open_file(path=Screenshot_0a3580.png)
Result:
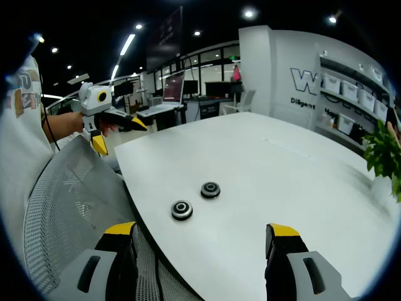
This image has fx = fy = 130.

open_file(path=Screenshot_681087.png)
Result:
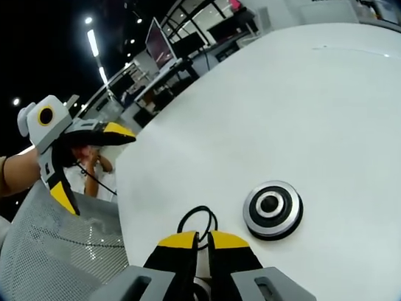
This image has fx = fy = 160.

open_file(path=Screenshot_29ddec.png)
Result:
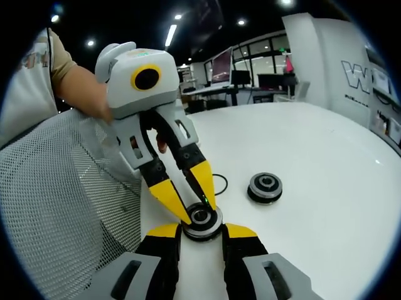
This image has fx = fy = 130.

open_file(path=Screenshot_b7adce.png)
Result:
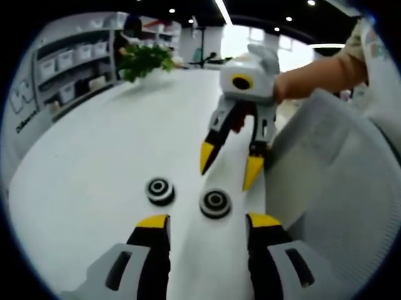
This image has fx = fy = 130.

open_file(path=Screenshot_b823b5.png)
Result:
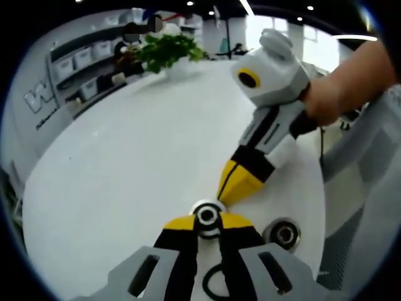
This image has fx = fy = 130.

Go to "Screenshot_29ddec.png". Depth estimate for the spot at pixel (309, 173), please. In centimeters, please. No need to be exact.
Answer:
16 cm
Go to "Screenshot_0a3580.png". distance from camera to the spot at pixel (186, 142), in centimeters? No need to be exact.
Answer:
55 cm
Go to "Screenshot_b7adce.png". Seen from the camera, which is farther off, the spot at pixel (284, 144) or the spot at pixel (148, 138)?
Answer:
The spot at pixel (148, 138)
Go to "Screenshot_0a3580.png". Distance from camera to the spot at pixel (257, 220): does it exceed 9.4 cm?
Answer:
Yes
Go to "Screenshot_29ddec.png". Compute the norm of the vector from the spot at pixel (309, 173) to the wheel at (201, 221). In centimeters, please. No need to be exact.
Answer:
19 cm
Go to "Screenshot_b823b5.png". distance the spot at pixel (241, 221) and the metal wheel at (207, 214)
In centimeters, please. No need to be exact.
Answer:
5 cm
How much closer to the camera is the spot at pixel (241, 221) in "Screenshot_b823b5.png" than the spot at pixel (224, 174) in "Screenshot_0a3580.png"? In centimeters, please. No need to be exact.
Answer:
27 cm
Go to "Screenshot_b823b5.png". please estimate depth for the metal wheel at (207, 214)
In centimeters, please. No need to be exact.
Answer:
13 cm
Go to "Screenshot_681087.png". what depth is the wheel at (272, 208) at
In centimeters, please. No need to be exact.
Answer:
9 cm
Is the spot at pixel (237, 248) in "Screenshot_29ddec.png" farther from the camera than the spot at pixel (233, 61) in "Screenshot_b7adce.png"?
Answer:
No
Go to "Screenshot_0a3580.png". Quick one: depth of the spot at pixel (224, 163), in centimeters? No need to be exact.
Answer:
40 cm
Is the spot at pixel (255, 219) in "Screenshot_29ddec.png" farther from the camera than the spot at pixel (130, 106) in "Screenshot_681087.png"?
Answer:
No
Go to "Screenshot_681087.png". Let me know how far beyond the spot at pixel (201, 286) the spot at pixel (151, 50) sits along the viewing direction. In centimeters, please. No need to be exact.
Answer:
65 cm
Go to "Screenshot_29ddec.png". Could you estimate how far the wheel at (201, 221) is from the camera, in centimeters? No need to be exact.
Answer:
11 cm
